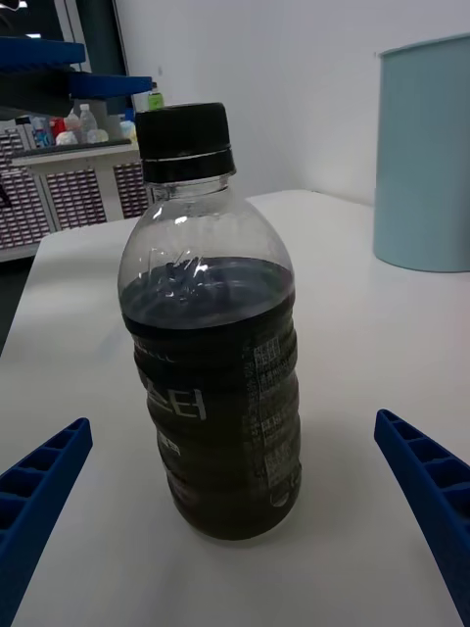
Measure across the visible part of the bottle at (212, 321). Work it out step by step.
True size ≈ 5.9 cm
Opposite edges: (128, 327), (291, 316)
Size in the image = √((291 − 128)² + (327 − 316)²) = 163 px
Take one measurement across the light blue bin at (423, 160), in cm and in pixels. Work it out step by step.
True size ≈ 21.6 cm
Opposite edges: (422, 43), (422, 269)
Size in the image = 269 − 43 = 226 px
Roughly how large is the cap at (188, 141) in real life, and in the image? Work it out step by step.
True size ≈ 2.8 cm
Opposite edges: (140, 149), (228, 135)
Size in the image = √((228 − 140)² + (149 − 135)²) = 89 px
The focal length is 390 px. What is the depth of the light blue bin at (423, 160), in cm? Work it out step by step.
Distance = focal length × true size ÷ size in the image = 390 × 21.6 ÷ 226 = 37.3 cm
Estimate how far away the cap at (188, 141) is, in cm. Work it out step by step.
Distance = focal length × true size ÷ size in the image = 390 × 2.8 ÷ 89 = 12.3 cm
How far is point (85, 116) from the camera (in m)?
1.501
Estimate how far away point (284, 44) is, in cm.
84.1
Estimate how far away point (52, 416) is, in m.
0.276
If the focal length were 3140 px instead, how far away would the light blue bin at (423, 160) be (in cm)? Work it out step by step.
Distance = focal length × true size ÷ size in the image = 3140 × 21.6 ÷ 226 = 300.1 cm
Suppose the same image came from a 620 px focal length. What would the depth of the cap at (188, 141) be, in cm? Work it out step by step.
Distance = focal length × true size ÷ size in the image = 620 × 2.8 ÷ 89 = 19.5 cm
